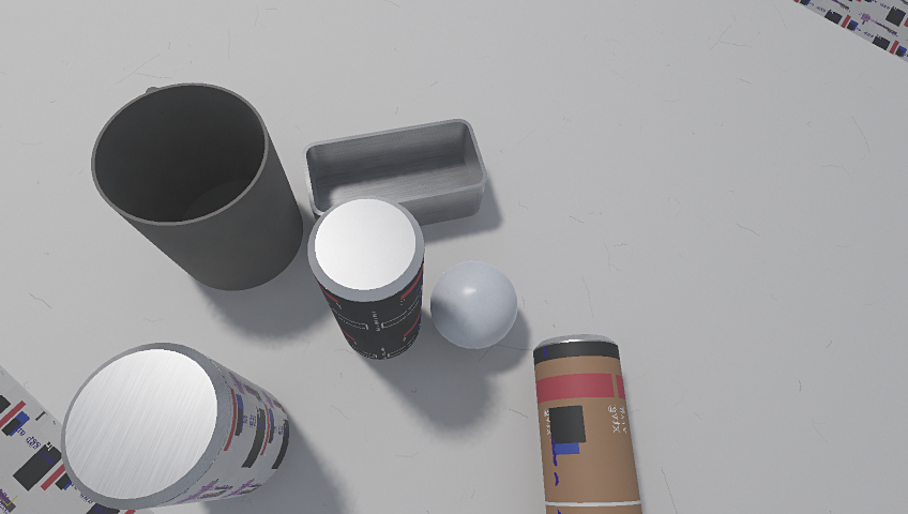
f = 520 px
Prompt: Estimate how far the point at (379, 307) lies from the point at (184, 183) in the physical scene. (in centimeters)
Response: 20.9cm.

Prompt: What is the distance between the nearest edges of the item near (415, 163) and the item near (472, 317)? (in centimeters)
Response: 4.8cm.

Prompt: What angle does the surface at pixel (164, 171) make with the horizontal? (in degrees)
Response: 89°.

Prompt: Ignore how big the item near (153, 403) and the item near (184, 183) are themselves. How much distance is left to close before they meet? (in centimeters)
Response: 6.4cm.

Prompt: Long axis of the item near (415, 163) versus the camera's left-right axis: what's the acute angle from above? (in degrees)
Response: 14°.

